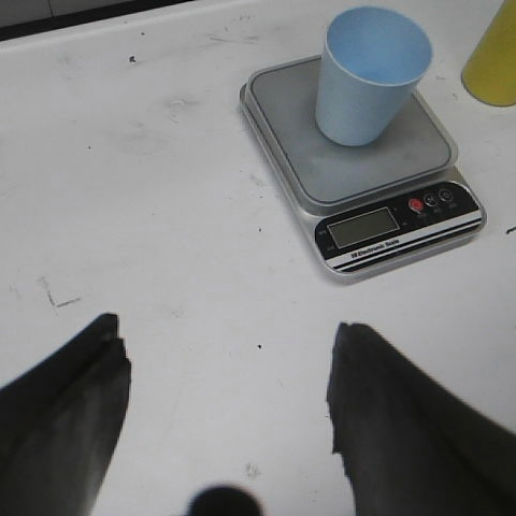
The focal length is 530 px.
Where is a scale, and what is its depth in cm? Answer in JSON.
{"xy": [380, 206], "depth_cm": 42.2}
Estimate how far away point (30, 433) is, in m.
0.072
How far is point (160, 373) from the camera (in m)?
0.367
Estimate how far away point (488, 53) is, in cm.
48.0
